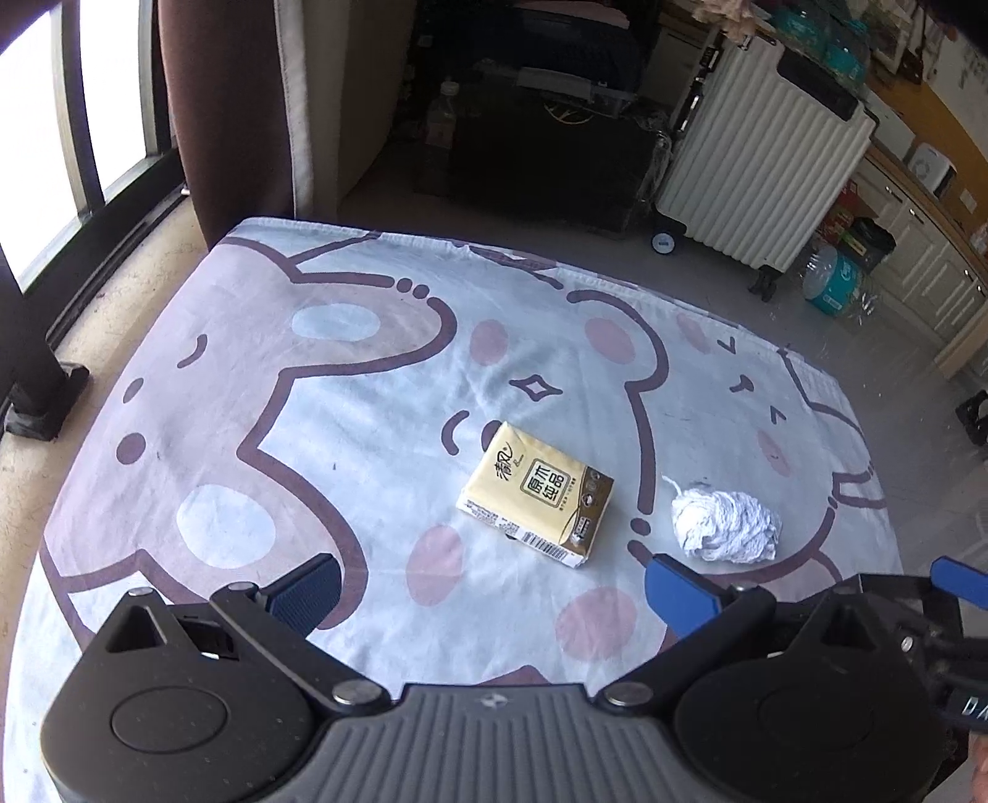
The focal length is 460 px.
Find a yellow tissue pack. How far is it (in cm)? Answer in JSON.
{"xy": [526, 489], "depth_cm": 24.4}
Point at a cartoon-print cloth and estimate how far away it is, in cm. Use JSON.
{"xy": [320, 391], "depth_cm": 27.9}
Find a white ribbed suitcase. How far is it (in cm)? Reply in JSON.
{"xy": [763, 160], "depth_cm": 63.0}
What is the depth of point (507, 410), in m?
0.300
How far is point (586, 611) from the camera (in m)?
0.239
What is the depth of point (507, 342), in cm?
33.8
